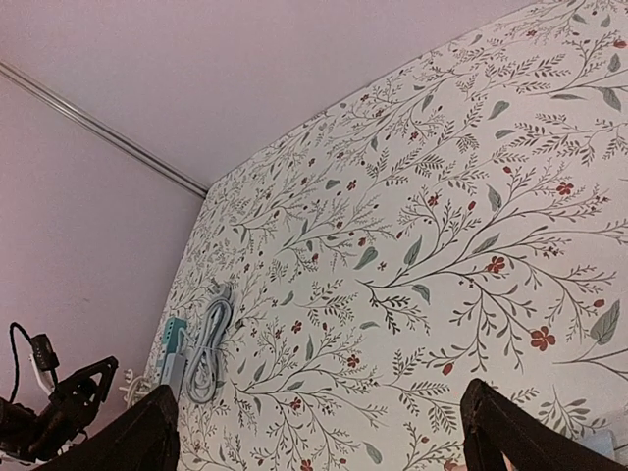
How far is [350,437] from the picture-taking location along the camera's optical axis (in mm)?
269

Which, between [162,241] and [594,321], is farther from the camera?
[162,241]

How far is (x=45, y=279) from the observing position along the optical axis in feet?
2.100

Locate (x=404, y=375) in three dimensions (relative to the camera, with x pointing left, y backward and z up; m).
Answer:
(-0.078, -0.265, -0.123)

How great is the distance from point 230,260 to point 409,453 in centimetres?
49.0

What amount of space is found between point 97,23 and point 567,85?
0.796m

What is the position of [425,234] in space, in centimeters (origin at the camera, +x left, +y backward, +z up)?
(-11.0, -32.2, 0.0)

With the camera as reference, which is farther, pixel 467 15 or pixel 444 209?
pixel 467 15

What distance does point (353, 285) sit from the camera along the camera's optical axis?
363 millimetres

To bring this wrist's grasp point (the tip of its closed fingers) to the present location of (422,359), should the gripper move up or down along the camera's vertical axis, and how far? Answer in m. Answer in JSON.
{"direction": "down", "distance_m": 0.054}

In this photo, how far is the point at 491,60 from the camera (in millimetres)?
354

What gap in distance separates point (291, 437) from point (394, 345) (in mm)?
156

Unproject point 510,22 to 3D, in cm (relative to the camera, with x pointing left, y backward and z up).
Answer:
(-27.9, -35.4, 30.1)

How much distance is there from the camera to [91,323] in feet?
2.310

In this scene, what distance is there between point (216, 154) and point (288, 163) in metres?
0.301

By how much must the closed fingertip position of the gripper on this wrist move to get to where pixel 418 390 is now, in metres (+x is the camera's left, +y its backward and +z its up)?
(-0.085, -0.155, -0.077)

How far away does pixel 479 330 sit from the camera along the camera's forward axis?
9.28 inches

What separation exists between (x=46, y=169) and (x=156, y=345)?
557mm

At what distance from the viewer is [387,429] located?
0.248 metres

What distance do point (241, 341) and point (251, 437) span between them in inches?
5.85

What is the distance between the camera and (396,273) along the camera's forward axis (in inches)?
12.88

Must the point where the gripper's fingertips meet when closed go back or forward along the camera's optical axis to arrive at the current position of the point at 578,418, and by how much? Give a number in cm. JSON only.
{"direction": "forward", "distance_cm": 5.4}

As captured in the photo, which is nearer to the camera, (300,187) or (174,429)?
(174,429)

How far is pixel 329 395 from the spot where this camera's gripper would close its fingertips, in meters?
0.246

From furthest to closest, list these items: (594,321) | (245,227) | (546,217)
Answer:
(245,227) → (546,217) → (594,321)

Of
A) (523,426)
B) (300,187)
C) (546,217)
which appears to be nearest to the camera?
(523,426)

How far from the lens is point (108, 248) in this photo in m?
0.779
